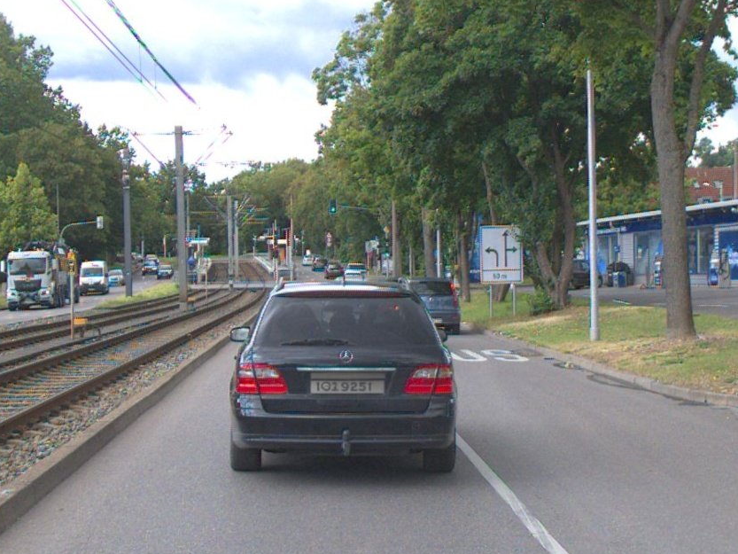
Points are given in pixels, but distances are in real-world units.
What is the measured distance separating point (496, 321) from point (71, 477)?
3027cm

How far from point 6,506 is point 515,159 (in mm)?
35154

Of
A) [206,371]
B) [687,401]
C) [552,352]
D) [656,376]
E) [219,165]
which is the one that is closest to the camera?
[687,401]

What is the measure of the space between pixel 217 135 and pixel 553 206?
2422cm

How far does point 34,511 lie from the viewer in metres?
9.32

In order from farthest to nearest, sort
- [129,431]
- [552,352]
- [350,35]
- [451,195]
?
[350,35] → [451,195] → [552,352] → [129,431]

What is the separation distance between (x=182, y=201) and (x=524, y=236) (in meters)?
23.0

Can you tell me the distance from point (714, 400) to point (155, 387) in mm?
6939

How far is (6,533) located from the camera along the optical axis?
8.51 m

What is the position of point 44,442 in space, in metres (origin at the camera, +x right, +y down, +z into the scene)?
(-2.84, 1.39, 12.49)

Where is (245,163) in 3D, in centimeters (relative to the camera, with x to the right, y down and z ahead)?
(-519, -454, 6013)

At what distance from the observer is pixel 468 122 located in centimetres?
4299

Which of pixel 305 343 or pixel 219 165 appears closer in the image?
pixel 305 343

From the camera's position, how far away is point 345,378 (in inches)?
405

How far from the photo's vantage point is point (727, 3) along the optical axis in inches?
1046

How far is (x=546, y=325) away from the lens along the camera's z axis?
3571 centimetres

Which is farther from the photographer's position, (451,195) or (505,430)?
(451,195)

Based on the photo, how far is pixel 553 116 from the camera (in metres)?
39.0

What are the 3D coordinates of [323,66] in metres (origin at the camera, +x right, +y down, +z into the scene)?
(-2.27, -10.05, 71.89)

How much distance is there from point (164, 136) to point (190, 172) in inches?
74.4

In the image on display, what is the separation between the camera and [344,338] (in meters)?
10.4

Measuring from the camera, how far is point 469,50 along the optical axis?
3754cm

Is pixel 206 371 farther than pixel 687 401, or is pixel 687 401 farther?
pixel 206 371
